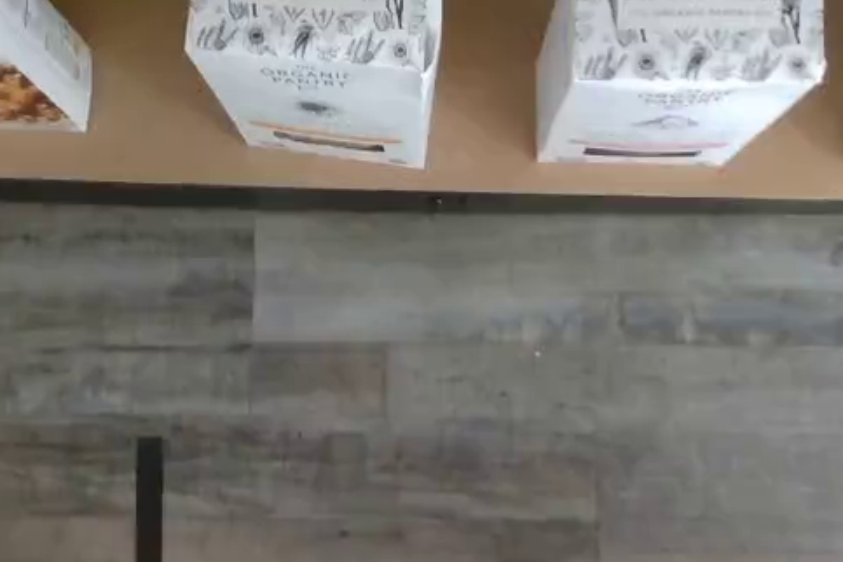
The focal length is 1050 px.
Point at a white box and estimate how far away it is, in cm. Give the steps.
Location: (313, 37)
Opposite edges: (188, 30), (437, 62)
Size in the image = sqrt((437 - 188)^2 + (62 - 30)^2) = 251 px
Physical size: about 12.3 cm
Depth = focal length * physical size / size in the image = 1050 * 12.3 / 251 = 51.5 cm
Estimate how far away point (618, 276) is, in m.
0.752
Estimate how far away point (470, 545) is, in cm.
73.5
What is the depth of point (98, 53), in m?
0.707
